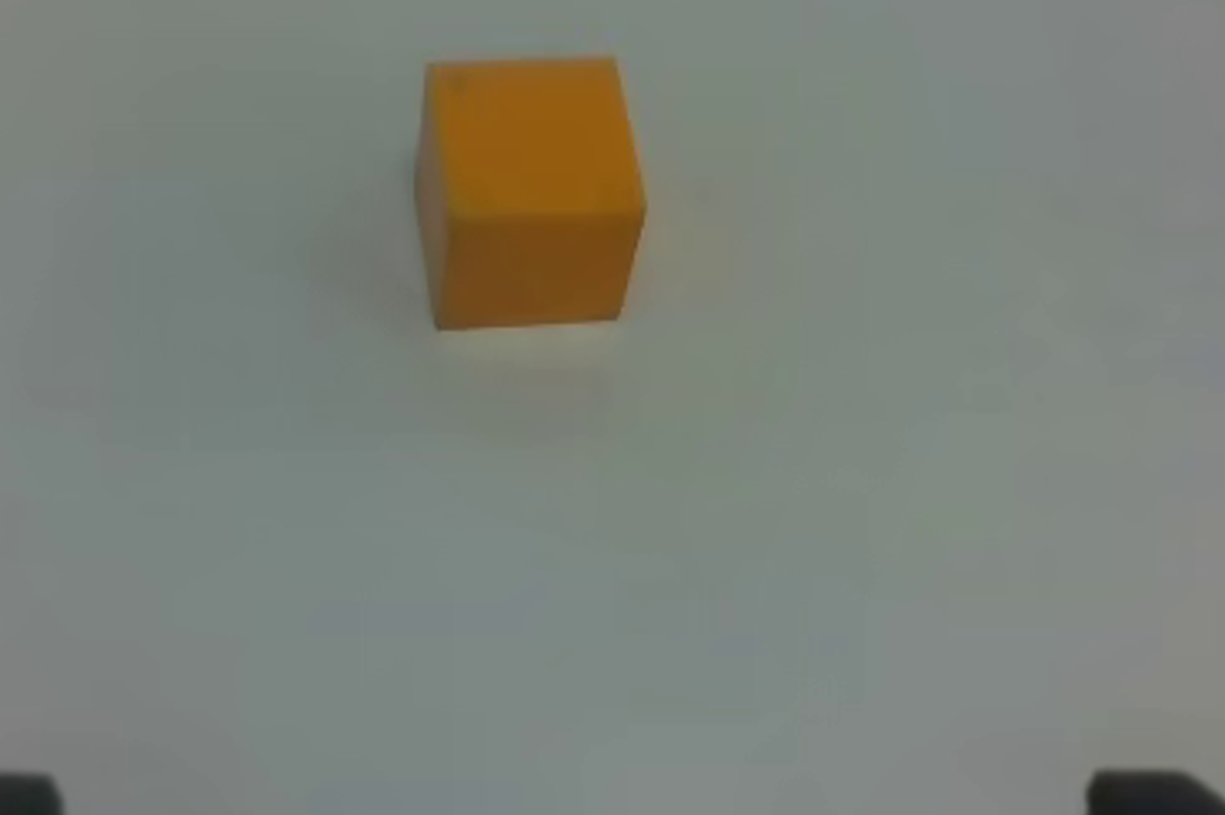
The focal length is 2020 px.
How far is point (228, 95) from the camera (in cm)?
45.3
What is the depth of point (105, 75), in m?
0.454
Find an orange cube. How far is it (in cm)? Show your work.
Pixel: (532, 202)
Edge pixels: (522, 63), (537, 323)
Size in the image = sqrt((537 - 522)^2 + (323 - 63)^2) = 260 px
Physical size ≈ 5.3 cm
Distance from the camera = focal length * physical size / size in the image = 2020 * 5.3 / 260 = 41.2 cm
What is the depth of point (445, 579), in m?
0.389
